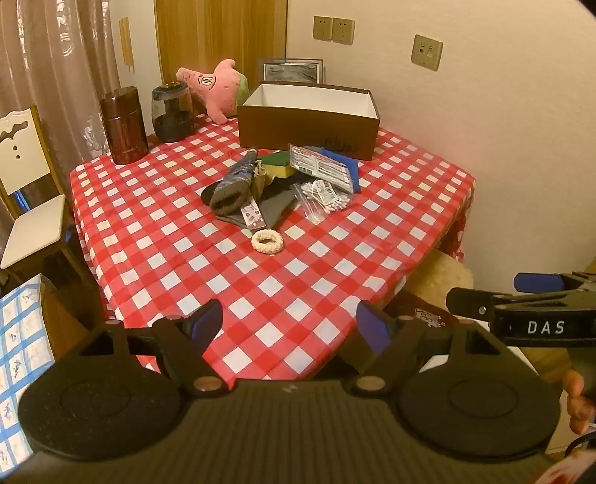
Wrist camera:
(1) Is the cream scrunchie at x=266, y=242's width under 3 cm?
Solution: no
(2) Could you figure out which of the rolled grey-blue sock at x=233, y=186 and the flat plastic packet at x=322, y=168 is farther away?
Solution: the flat plastic packet
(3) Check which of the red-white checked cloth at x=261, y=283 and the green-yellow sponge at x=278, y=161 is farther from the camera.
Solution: the green-yellow sponge
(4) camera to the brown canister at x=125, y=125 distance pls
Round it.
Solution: 57 cm
